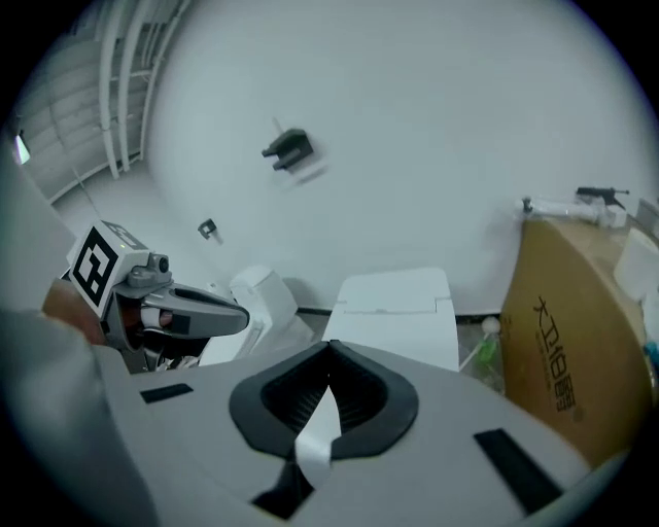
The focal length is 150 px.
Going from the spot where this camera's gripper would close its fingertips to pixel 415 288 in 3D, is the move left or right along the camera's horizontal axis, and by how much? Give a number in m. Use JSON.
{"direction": "right", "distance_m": 0.287}

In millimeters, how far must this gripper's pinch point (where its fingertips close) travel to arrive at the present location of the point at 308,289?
1010

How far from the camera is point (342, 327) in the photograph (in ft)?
1.595

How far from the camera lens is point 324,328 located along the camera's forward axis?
1.141 meters

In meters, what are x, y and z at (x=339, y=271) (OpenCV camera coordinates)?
(0.051, 0.031, 0.860)

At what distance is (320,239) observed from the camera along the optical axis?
2.552 ft

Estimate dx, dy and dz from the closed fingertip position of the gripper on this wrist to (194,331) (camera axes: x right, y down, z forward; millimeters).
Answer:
(-118, 8, 3)

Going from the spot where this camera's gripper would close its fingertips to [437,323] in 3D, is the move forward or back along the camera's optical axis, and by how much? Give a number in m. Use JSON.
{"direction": "forward", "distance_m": 0.247}

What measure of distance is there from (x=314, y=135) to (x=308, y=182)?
193mm

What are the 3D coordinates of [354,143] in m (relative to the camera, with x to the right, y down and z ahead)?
(0.085, -0.423, 0.453)

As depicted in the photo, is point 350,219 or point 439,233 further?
point 350,219

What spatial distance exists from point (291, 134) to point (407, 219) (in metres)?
0.520

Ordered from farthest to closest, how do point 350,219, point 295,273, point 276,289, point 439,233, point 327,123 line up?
point 295,273 > point 276,289 > point 350,219 > point 439,233 > point 327,123

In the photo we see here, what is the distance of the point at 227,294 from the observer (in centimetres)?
149.2

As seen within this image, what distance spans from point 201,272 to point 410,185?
2546mm

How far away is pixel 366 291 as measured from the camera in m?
0.559

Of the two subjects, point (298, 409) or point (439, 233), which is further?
point (439, 233)

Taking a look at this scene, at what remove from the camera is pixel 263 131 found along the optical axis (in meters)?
0.528

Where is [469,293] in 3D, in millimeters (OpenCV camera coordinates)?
(657, 133, 586)

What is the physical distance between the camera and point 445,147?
0.344 meters

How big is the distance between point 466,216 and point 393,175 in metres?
0.300

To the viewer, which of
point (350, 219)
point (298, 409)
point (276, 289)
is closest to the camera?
point (298, 409)

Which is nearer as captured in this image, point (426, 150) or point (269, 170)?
point (426, 150)

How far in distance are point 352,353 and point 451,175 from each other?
0.592 metres

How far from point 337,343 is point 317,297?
103.3 centimetres

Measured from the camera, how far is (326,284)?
973 millimetres

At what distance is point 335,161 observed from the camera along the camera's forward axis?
1.700ft
